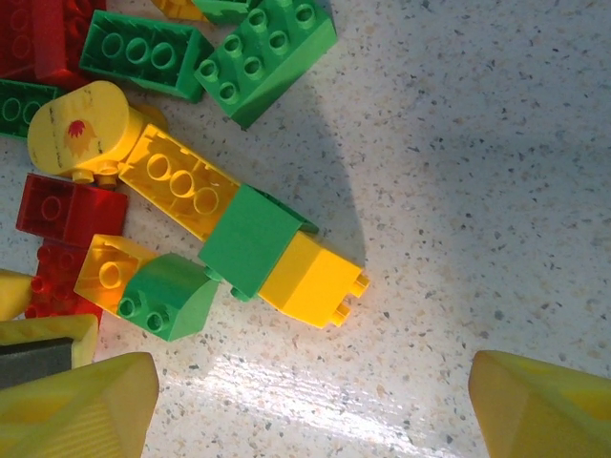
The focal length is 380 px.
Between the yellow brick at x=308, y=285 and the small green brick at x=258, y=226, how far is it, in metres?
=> roughly 0.032 metres
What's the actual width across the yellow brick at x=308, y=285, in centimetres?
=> I'd say 3.1 centimetres.
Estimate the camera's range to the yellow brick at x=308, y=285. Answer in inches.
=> It's roughly 5.9 inches from the lens.
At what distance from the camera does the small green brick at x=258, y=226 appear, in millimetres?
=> Looks like 154 millimetres.
